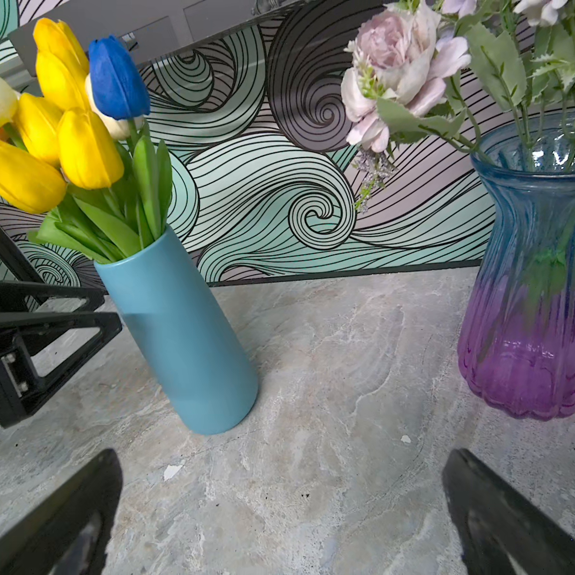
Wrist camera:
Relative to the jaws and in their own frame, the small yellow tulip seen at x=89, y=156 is 0.120 meters left, 0.065 meters up and 0.150 meters forward.
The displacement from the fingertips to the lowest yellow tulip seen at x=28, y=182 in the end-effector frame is 0.153 meters left, 0.052 meters up and 0.136 meters forward.
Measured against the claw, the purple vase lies right.
